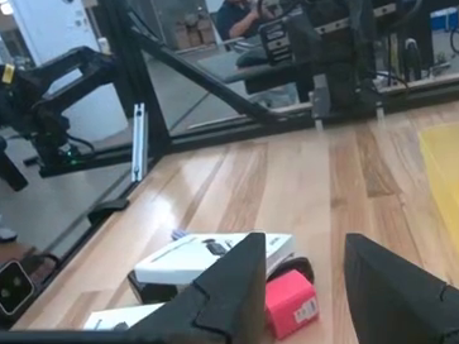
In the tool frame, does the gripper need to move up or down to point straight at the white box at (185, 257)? Down.
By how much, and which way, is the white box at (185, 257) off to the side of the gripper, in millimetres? Left by 83 mm.
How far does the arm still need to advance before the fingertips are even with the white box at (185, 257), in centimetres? 21.5 cm.
